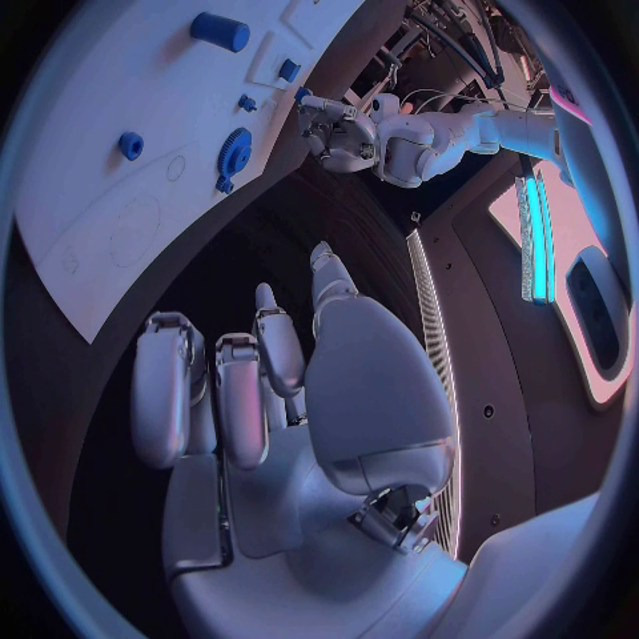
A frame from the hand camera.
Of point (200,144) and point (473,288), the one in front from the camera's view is point (200,144).
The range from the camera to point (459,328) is 4 feet.
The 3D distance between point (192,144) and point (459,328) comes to 6 feet.
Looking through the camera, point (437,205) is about 8 feet away.
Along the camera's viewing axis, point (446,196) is 8 feet out.
